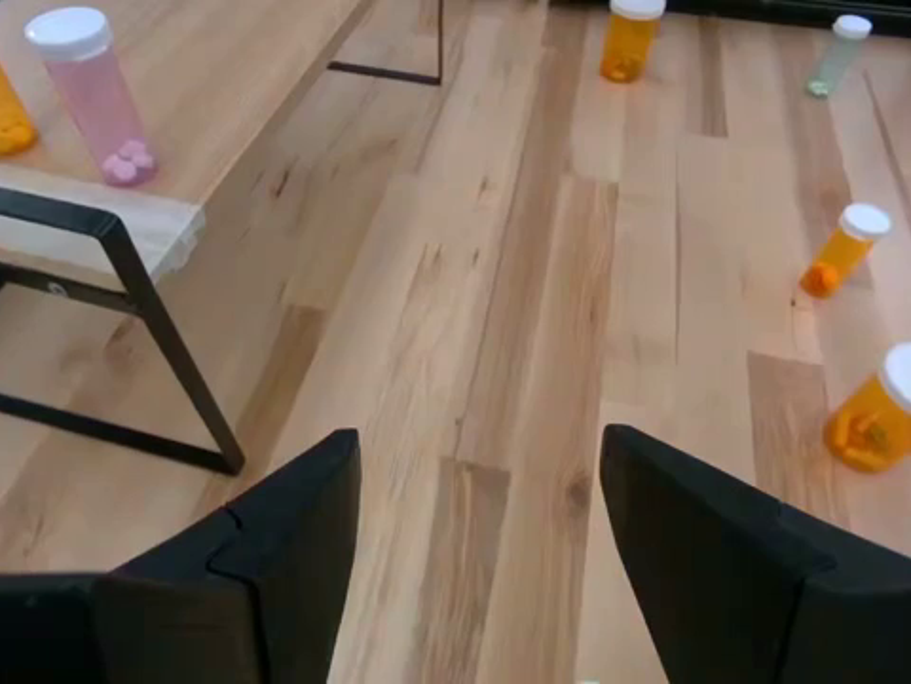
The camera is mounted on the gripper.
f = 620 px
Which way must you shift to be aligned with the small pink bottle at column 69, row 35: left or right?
That's left.
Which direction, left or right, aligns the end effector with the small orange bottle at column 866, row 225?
Right, that's it.
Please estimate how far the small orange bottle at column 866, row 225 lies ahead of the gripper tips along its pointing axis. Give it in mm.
275 mm more.
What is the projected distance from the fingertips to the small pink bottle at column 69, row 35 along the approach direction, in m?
0.134 m along the approach axis.
